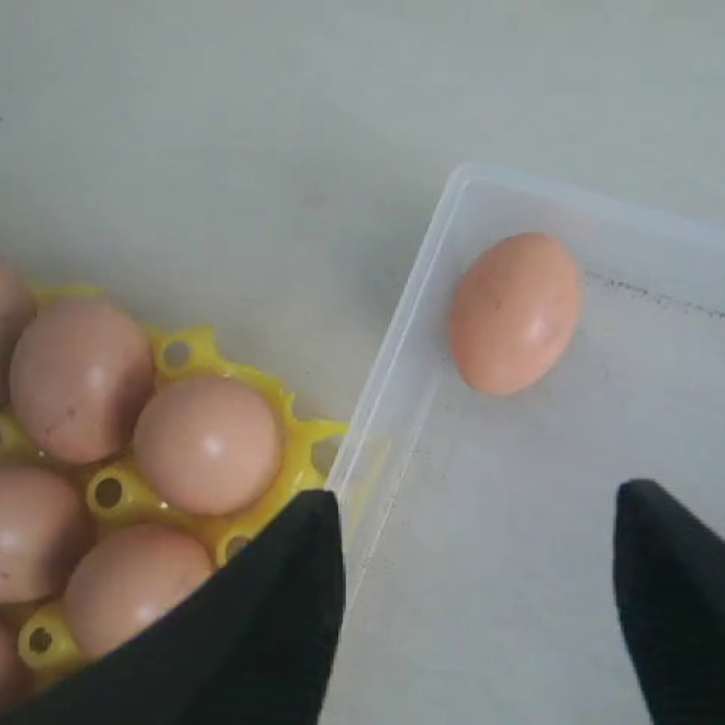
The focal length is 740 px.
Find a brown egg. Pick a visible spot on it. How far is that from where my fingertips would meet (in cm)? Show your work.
Where the fingertips would meet: pixel (476, 543), depth ≈ 12.0 cm
Brown egg: pixel (515, 310), depth ≈ 23.8 cm
Forward = object depth − fingertip depth = 23.8 − 12.0 = 11.8 cm
Right of the fingertips ≈ 1.4 cm
Down from the fingertips ≈ -4.1 cm
Distance = √(forward² + right² + down²) = √(11.8² + 1.4² + (-4.1)²) = 12.6 cm
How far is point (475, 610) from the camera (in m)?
0.265
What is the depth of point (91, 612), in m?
0.213
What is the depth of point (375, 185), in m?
0.305
